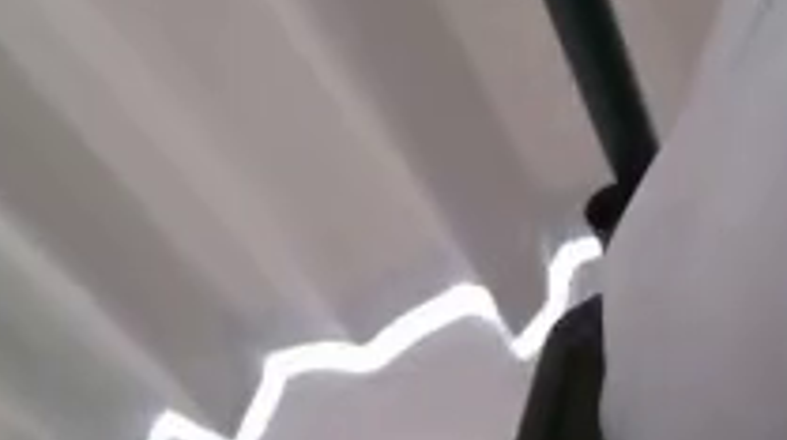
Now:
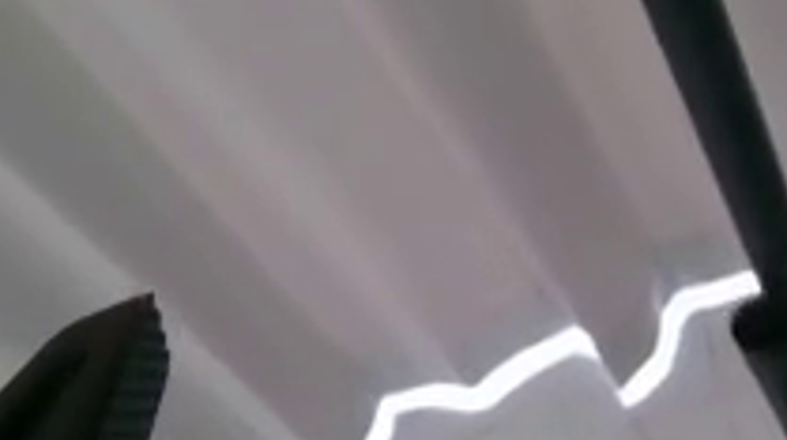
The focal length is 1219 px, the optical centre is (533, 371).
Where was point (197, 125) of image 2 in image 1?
[90, 71]
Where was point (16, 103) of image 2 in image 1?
out of view
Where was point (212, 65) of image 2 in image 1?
[106, 10]
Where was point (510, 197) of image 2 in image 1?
[403, 152]
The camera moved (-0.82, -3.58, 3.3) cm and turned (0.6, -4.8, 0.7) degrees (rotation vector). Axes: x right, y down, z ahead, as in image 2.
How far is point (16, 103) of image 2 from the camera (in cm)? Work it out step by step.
Same point in image 1: out of view, so can't triangulate
Depth by eye ~ 109.2 cm
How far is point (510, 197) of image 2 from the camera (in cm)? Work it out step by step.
Same point in image 1: (403, 152)
Lens distortion: small
Without the rotation = (403, 152) rotated by (-0.6, 4.8, -0.7) degrees = (503, 167)
Disparity in y = 167 - 197 = -30 px
Pixels from centre = 167 - 371 = -204 px
Depth = (focal length * move down - pixels from centre * move ahead) / disparity = (1219 * (-3.58) - (-204) * 3.3) / (-30) = (-4364.02 - (-673.2)) / (-30) = -3690.82 / (-30) = 123.0 cm
